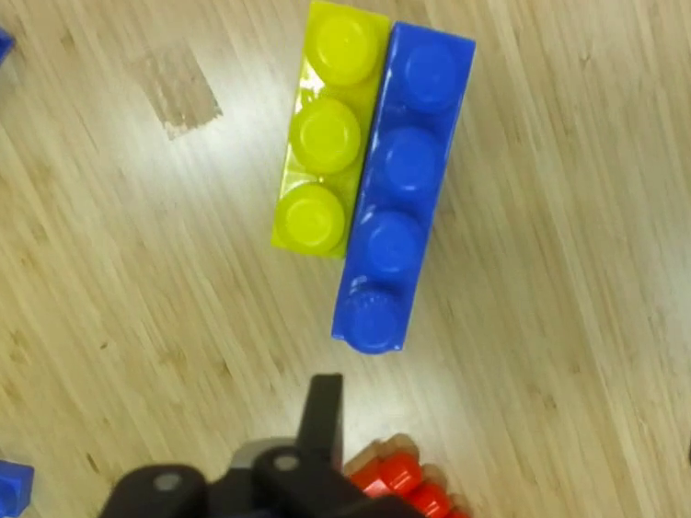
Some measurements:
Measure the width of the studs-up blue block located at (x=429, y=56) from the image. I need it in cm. Close to 2.9cm.
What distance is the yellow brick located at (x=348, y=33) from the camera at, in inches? 9.4in.
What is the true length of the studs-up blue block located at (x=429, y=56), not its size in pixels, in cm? around 11.9cm
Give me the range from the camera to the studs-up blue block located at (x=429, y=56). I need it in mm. Around 236mm.
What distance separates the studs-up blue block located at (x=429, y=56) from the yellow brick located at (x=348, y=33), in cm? Close to 3.0cm.
